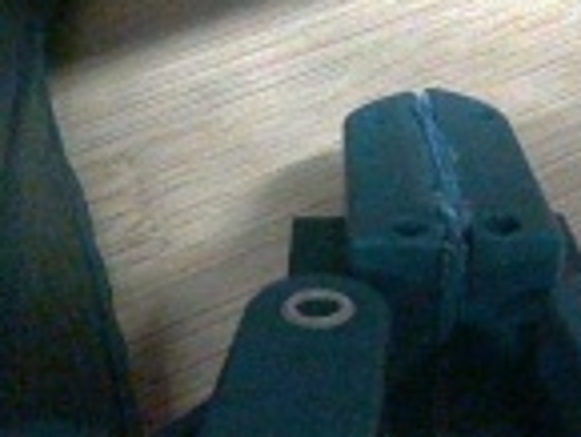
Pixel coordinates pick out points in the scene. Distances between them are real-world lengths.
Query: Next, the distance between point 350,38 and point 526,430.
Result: 6.7 cm
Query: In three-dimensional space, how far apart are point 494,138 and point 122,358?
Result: 4.7 cm
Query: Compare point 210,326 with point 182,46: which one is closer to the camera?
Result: point 210,326
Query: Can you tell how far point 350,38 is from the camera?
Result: 12.7 cm
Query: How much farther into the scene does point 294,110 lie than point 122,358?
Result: 2.4 cm
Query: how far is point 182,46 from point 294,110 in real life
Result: 2.1 cm
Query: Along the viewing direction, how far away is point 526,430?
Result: 7.9 cm
